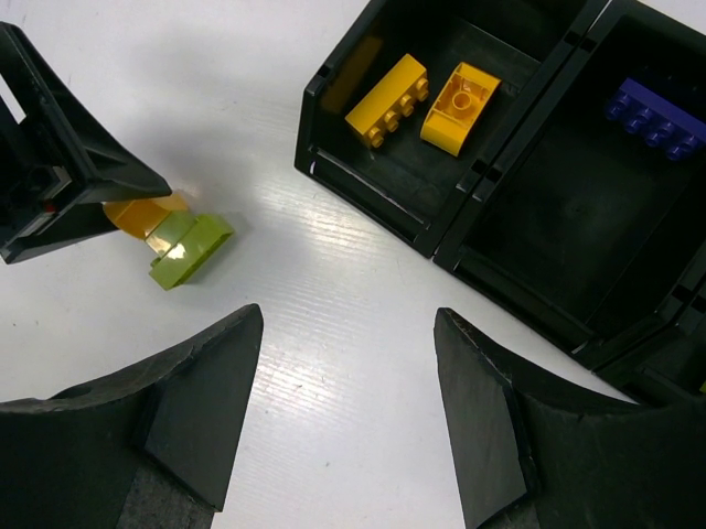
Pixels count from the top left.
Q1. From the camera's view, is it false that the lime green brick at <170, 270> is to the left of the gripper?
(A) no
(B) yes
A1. (A) no

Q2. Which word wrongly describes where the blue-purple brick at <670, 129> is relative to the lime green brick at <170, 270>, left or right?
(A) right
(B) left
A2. (B) left

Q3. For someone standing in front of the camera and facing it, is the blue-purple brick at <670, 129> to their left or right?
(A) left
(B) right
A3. (A) left

